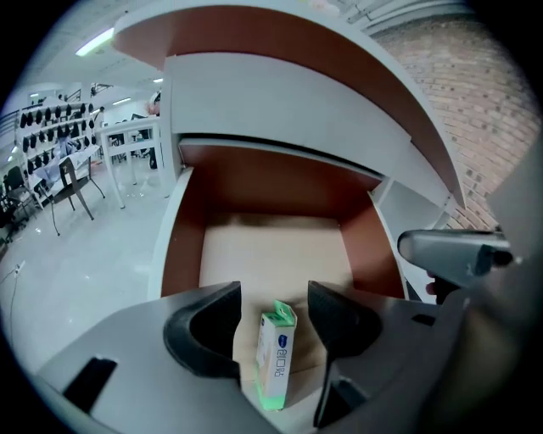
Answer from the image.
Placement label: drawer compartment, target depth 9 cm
Could you figure out which of the point at (x=310, y=179) and the point at (x=242, y=203) is farther away? The point at (x=242, y=203).
Along the viewing direction, how far away is the open wooden drawer seen at (x=280, y=182)? Approx. 189 millimeters.
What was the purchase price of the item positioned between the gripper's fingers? The photo cannot show that.
Distance from camera to the point at (x=164, y=225): does it exceed 200 millimeters? (yes/no) No.
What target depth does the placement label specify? 9 cm
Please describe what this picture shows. A gripper with two dark fingers is positioned around a small white-and-green carton above an open drawer with reddish-brown sides, with a chair and white furniture in the background.
Depth to the point at (x=254, y=239), please. Approx. 233 millimeters.
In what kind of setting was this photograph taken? It was taken in a brightly lit indoor room with a pale, shiny floor and a brick-patterned wall.
